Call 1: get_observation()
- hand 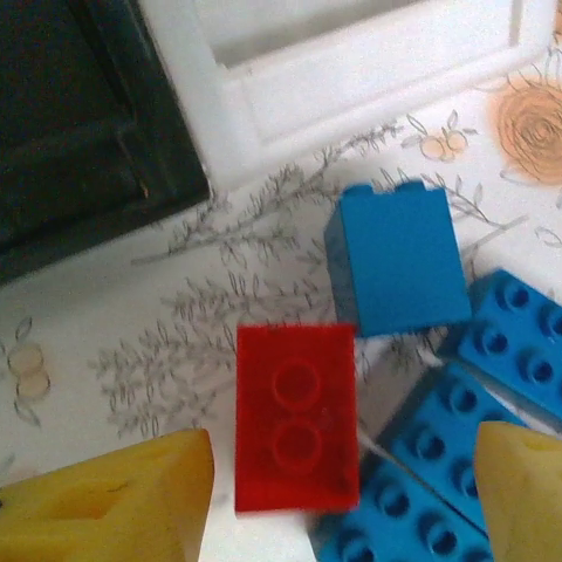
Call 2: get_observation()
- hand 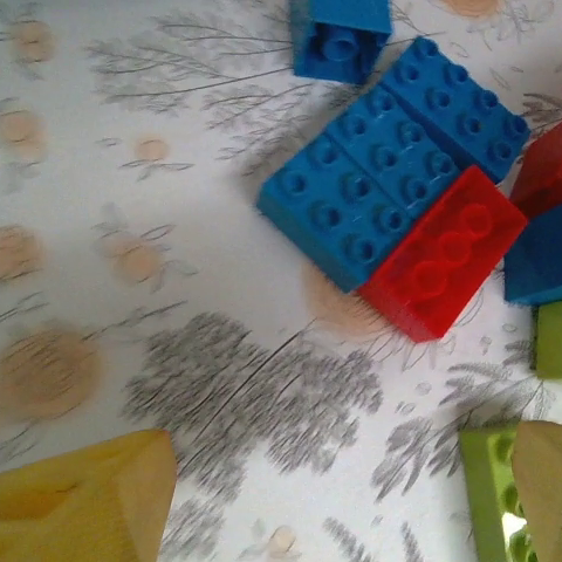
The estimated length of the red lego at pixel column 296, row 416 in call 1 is 4.8 cm.
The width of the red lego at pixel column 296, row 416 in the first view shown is 3.2 cm.
